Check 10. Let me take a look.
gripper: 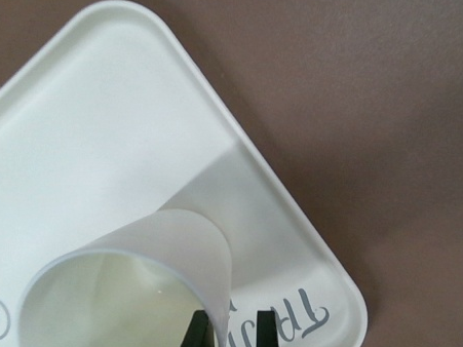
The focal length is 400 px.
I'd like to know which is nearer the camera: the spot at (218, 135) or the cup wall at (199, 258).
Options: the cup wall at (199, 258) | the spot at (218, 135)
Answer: the cup wall at (199, 258)
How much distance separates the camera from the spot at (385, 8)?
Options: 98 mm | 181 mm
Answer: 181 mm
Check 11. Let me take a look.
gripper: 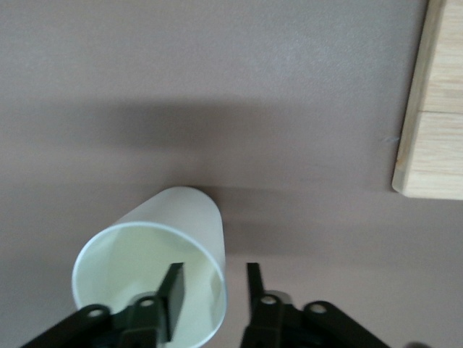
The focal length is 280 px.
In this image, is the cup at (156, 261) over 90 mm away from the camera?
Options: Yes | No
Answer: Yes
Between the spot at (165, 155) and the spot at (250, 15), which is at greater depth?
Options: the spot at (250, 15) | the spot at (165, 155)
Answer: the spot at (165, 155)
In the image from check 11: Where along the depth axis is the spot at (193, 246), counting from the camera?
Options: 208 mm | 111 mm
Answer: 208 mm
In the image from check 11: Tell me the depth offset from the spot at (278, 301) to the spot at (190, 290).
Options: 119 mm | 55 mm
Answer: 55 mm
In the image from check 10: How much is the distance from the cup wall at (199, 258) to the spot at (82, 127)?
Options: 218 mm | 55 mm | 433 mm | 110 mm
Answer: 110 mm
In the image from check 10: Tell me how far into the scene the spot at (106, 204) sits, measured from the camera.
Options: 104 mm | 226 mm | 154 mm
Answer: 226 mm
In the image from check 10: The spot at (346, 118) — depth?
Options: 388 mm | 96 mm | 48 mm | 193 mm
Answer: 193 mm
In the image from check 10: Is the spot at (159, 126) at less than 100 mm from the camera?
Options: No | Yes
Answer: No
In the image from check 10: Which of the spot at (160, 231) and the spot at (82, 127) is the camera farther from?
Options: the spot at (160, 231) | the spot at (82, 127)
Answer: the spot at (82, 127)
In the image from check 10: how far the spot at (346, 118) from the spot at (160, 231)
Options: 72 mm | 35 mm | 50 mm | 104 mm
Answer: 104 mm
